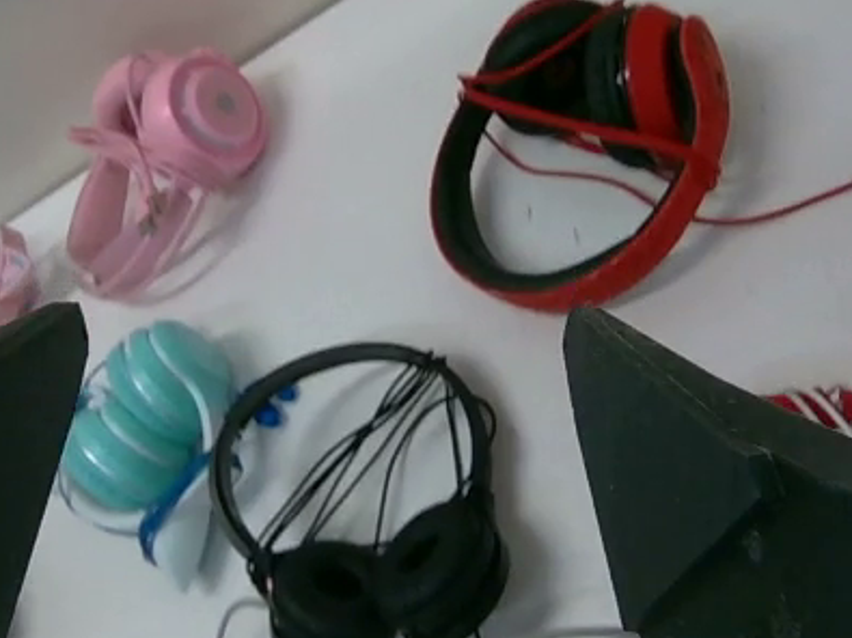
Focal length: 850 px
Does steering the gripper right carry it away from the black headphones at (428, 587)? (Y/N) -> N
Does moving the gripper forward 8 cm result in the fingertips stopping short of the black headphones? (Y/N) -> N
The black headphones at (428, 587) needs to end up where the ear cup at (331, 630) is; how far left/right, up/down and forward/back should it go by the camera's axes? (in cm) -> left by 4.5 cm, then down by 2.7 cm, then forward by 1.4 cm
